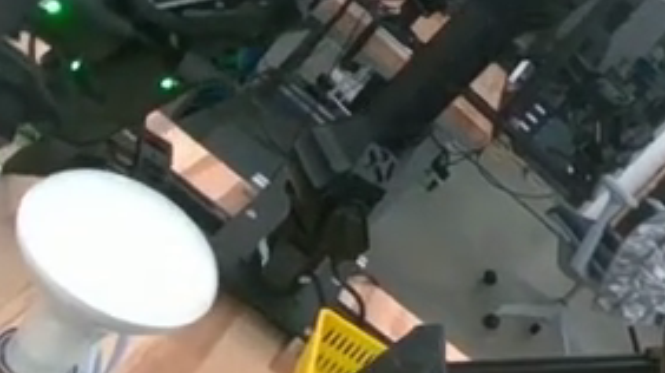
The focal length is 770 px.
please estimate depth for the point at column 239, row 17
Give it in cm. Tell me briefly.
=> The camera sees the point at column 239, row 17 at a depth of 51.3 centimetres.
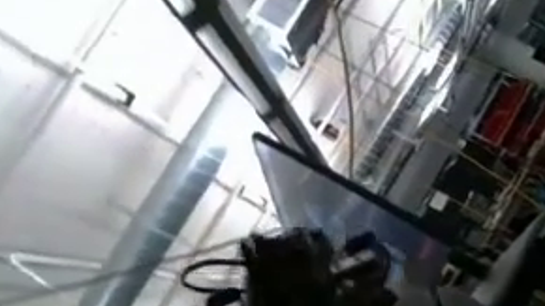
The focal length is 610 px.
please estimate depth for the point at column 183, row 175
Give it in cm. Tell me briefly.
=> The camera sees the point at column 183, row 175 at a depth of 415.9 centimetres.
